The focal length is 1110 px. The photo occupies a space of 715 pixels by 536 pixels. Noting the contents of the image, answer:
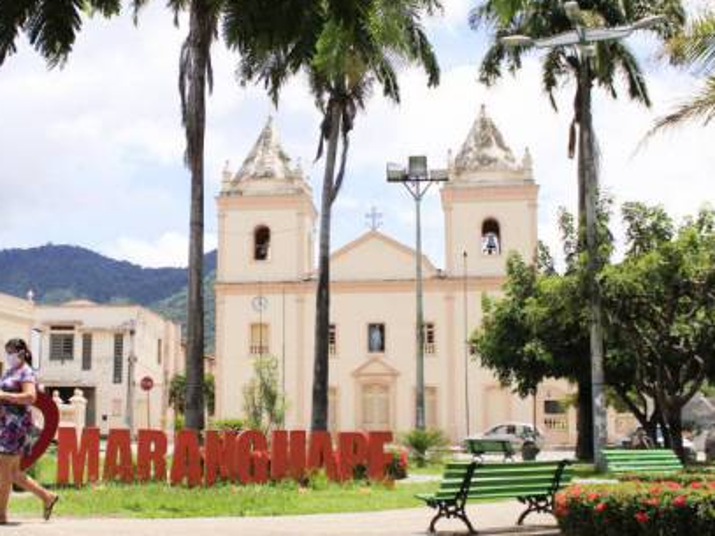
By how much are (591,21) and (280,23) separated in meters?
26.9

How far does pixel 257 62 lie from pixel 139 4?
268cm

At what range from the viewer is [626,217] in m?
29.8

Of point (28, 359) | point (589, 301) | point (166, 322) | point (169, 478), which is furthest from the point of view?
point (166, 322)

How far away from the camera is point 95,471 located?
55.0 feet

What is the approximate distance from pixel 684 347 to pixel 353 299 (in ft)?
112

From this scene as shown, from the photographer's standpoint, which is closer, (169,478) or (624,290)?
(169,478)

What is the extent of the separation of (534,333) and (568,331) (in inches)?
40.6

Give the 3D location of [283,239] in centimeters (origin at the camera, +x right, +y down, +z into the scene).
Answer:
(-399, -152, 5993)

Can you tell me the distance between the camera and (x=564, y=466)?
1217 centimetres

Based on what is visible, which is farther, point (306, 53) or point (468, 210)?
point (468, 210)

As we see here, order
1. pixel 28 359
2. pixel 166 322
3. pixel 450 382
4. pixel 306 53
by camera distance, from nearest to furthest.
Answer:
pixel 306 53 → pixel 28 359 → pixel 450 382 → pixel 166 322

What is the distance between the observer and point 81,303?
6827 centimetres

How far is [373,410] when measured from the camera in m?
60.3

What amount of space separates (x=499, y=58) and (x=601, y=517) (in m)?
23.7

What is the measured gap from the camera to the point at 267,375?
44914 mm

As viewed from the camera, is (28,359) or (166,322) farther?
(166,322)

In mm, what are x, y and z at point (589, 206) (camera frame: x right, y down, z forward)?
(4913, -1321, 24260)

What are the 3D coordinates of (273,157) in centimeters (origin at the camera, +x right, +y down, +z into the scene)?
(-463, -608, 6084)

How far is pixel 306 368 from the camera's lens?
60.4m

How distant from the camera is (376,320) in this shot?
6125 centimetres

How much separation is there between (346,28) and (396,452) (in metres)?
18.3

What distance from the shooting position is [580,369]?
3213 centimetres
